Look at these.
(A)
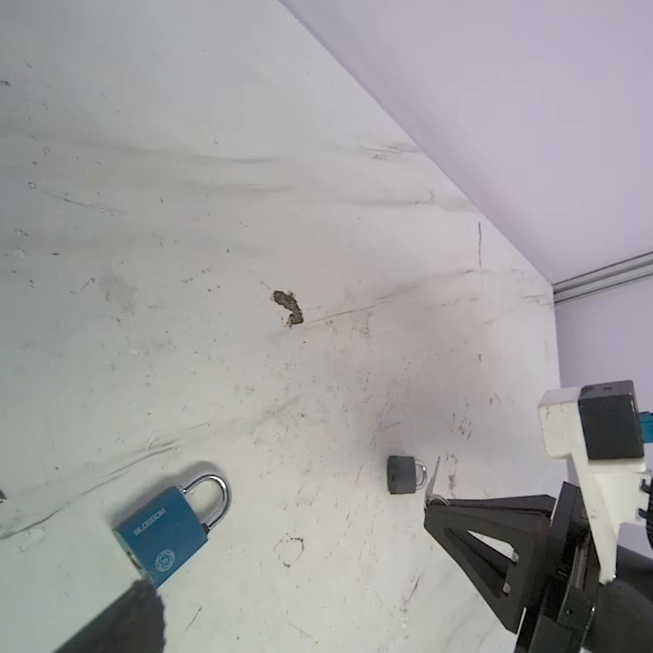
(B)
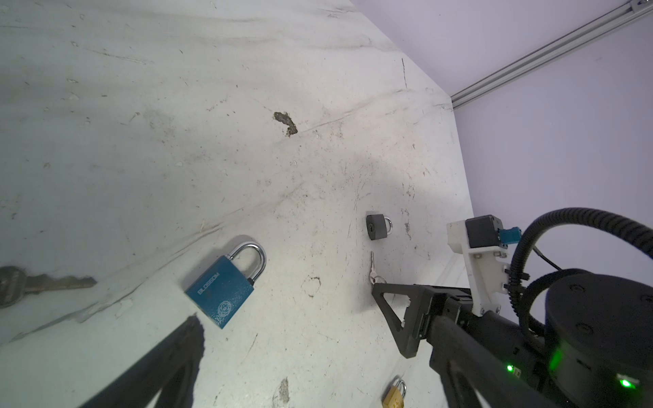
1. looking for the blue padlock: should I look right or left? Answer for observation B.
Left.
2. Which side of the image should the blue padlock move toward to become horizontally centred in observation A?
Right.
